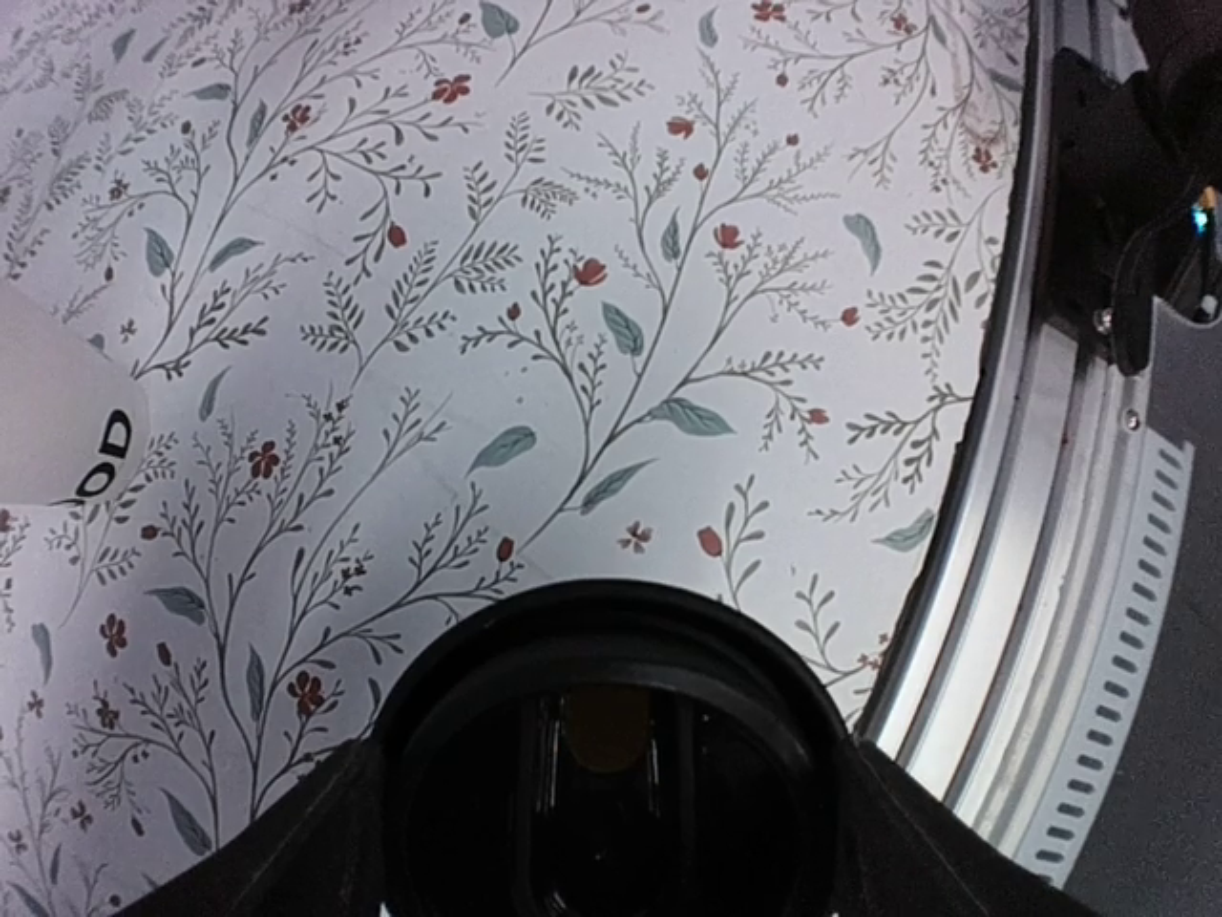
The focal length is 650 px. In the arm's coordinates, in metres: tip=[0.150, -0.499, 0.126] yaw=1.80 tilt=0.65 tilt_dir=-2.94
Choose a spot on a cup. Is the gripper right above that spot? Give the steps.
Cup: pixel (73, 411)
Spot straight below the gripper: (606, 769)
Offset right in the image ≈ -0.185 m
Offset up in the image ≈ 0.080 m
Image right, in the arm's axes = (cos(yaw), sin(yaw)) = (cos(1.80), sin(1.80)) = (-0.227, 0.974)
Image up, in the arm's axes = (-sin(yaw), cos(yaw)) = (-0.974, -0.227)
Move = offset right × image right + offset up × image up = -0.185 × (-0.227, 0.974) + 0.080 × (-0.974, -0.227) = (-0.036, -0.198) m
Target = tip + move = (0.150, -0.499) + (-0.036, -0.198) = (0.114, -0.697) m
Distance to move = √((-0.036)² + (-0.198)²) = 0.201 m
Lined up (within 0.02 m)? 0.201 ≥ 0.02, so no
